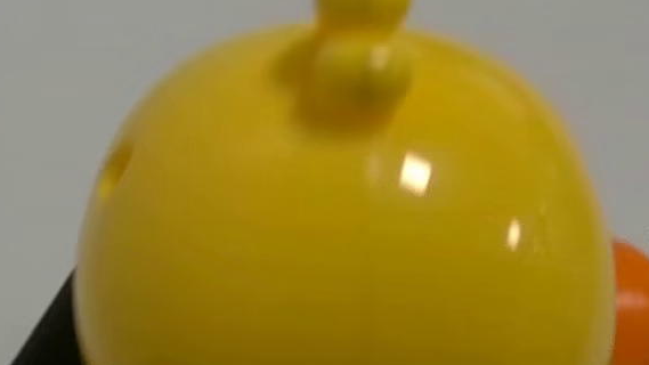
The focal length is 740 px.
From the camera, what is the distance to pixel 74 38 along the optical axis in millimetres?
256

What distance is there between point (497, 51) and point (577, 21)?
32mm

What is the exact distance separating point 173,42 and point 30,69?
0.165ft

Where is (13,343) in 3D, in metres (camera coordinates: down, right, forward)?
(0.041, -0.080, 0.181)

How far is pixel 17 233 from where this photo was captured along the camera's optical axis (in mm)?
203

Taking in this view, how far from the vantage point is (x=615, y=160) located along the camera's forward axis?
0.216 meters

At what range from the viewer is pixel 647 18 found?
255mm

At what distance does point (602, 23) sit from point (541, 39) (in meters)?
0.023

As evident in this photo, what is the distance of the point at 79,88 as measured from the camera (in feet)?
0.786

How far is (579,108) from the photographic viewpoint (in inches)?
8.99

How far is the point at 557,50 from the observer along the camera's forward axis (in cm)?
24.5

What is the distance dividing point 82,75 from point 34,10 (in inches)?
1.74

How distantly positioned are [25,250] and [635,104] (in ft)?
0.604

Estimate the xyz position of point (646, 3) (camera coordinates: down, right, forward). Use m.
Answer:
(-0.060, 0.107, 0.260)

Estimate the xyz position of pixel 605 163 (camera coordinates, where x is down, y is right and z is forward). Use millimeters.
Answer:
(-5, 78, 215)

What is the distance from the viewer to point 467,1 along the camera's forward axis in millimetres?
260

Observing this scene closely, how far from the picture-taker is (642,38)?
0.249 metres
